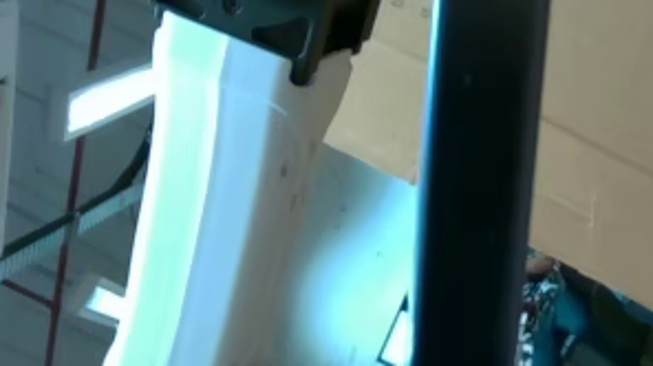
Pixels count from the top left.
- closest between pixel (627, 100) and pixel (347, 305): pixel (627, 100)
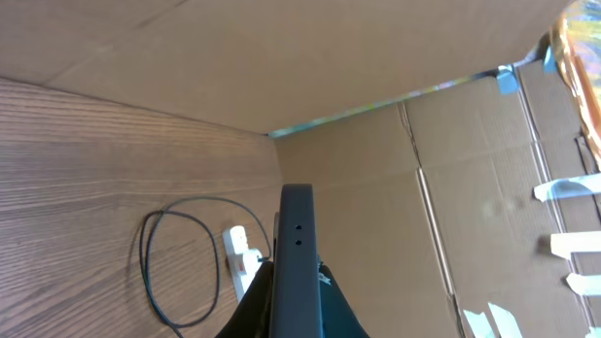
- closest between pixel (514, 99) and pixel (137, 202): pixel (137, 202)
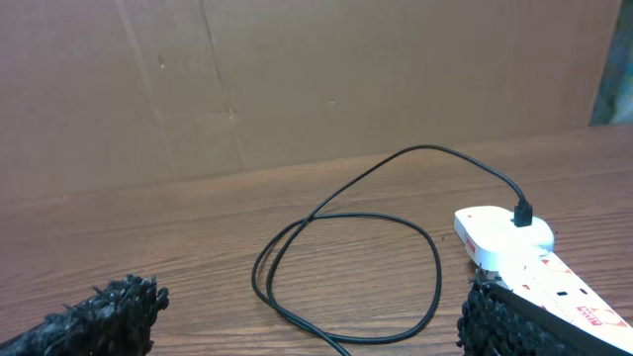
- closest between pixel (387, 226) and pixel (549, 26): pixel (387, 226)
